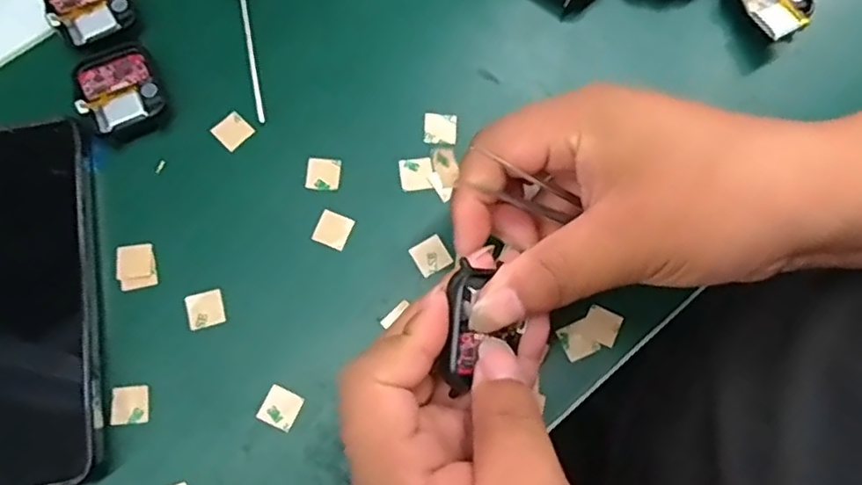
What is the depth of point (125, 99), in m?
0.30
